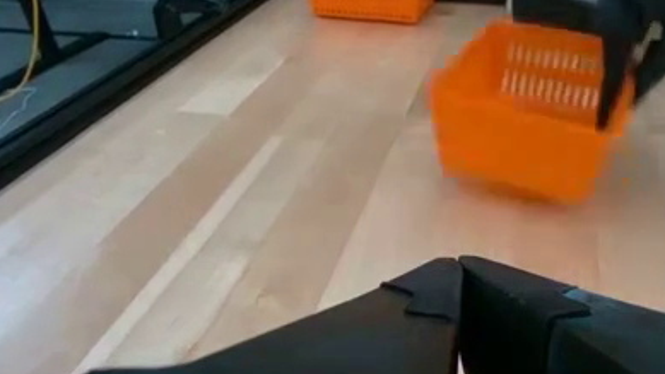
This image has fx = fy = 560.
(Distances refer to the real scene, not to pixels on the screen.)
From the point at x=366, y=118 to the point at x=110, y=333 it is 25 centimeters.
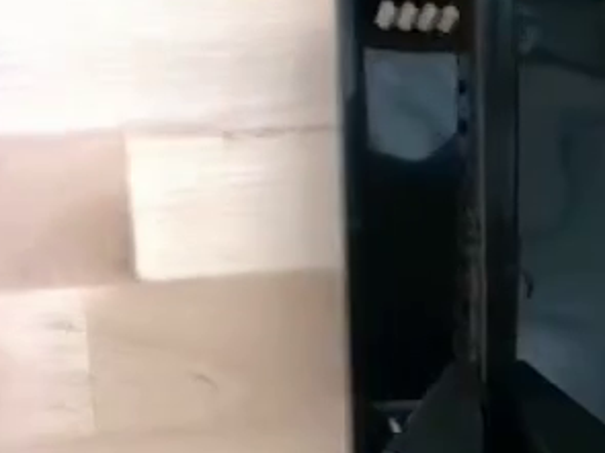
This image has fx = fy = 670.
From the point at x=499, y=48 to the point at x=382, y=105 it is 11 centimeters.
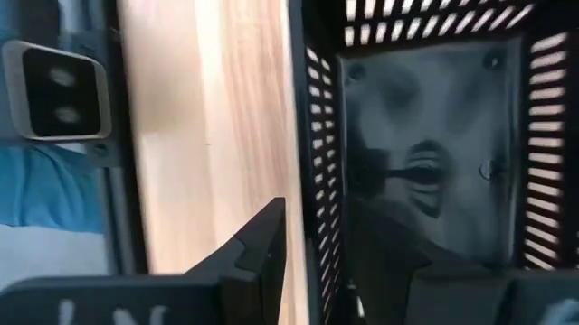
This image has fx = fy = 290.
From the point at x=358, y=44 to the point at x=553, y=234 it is 13 centimeters.
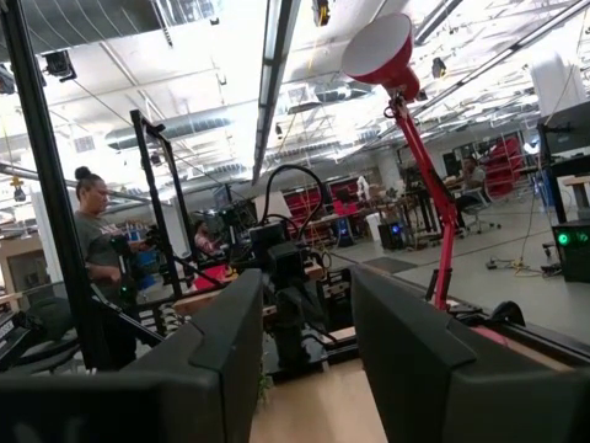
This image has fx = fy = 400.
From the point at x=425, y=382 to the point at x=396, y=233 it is 552 centimeters.
